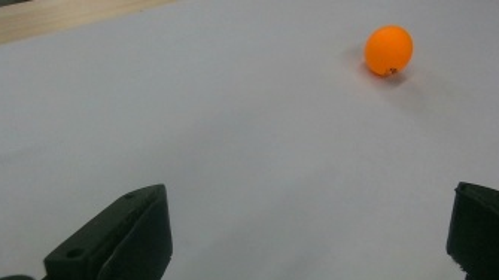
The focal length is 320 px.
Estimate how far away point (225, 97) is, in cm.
25.2
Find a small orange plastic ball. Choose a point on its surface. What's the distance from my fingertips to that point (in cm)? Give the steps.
Where the fingertips would meet: pixel (304, 200), depth: about 11.4 cm
Small orange plastic ball: pixel (389, 49), depth: about 26.4 cm
Ahead = object depth - fingertip depth = 26.4 - 11.4 = 15.0 cm
Right of the fingertips: about 8.2 cm
Down from the fingertips: about -11.4 cm
Total distance = sqrt(ahead^2 + right^2 + down^2) = sqrt(15.0^2 + 8.2^2 + (-11.4)^2) = 20.5 cm
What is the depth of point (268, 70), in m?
0.28
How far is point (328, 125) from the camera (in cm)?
24.7
